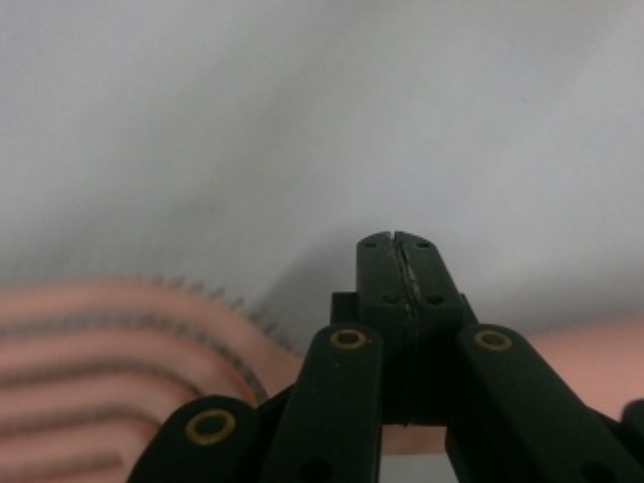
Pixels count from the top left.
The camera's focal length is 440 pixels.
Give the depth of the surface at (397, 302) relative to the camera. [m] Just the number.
0.076
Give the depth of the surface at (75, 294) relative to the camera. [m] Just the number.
0.123
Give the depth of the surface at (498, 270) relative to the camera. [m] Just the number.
0.119
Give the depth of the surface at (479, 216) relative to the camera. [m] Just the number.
0.122
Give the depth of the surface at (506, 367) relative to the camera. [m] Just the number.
0.063
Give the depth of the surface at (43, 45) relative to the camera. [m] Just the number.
0.141
